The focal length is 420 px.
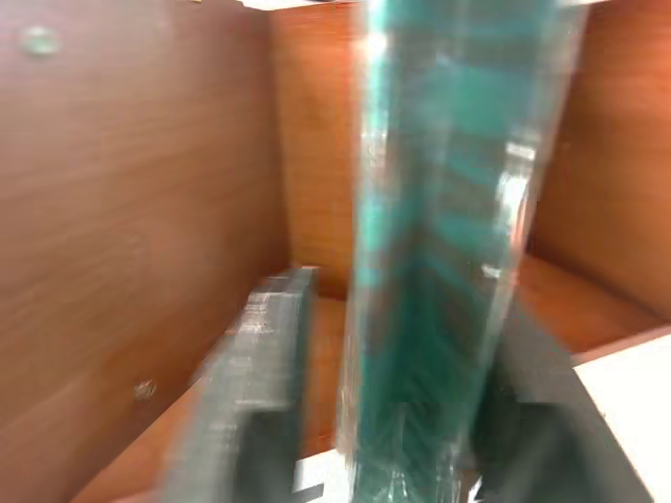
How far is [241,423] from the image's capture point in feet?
0.186

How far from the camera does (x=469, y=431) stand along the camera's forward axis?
0.067m

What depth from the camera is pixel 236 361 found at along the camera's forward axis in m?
0.064

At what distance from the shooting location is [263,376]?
61 millimetres

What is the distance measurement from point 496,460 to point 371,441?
0.020 metres

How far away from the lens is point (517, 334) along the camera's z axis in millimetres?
66

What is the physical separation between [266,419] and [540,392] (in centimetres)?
3.9

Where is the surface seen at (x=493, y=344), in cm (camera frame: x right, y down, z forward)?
(2.4, 1.4, 6.3)

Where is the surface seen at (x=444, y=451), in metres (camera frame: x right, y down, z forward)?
(0.018, 0.034, 0.069)

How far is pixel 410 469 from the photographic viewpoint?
0.241ft

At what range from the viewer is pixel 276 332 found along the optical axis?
0.221 ft

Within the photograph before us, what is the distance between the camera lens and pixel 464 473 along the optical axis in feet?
0.225

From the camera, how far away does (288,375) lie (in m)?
0.062

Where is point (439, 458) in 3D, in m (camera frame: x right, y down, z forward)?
(0.018, 0.035, 0.070)
